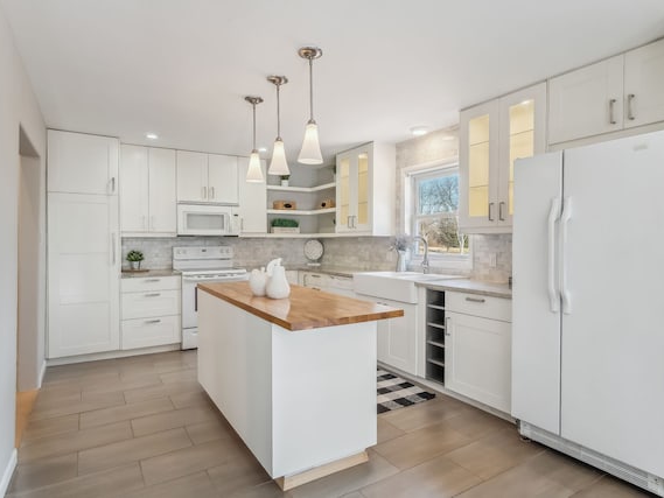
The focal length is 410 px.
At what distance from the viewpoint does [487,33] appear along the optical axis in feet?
7.15

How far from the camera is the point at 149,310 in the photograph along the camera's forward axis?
178 inches

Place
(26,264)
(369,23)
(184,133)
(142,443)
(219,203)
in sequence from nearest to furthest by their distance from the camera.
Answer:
(369,23) < (142,443) < (26,264) < (184,133) < (219,203)

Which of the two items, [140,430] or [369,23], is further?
[140,430]

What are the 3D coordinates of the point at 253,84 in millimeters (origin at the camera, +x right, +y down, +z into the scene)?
(-547, -1153, 2897)

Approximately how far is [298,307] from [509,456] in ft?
4.85

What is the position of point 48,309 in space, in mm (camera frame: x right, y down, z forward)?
(-2765, 592, 4072)

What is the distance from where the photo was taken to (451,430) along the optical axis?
2654 millimetres

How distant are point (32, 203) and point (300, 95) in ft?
8.24

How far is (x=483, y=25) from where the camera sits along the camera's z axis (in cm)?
210

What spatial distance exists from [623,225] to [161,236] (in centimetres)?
444

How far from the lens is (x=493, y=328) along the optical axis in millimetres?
2787

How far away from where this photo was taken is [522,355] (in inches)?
97.0

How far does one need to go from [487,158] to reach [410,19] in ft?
4.95

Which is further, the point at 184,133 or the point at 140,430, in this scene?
the point at 184,133

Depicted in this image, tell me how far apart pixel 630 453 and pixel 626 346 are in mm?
514

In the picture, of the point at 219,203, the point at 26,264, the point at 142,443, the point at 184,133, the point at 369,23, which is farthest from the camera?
the point at 219,203

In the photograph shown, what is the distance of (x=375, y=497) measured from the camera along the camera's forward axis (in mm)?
1970

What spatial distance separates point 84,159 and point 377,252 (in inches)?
129

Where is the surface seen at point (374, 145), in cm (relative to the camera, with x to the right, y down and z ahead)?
(46, -112, 445)

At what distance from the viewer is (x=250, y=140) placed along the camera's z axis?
451 centimetres

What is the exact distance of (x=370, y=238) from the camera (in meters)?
5.07

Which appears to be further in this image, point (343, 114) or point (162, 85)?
point (343, 114)
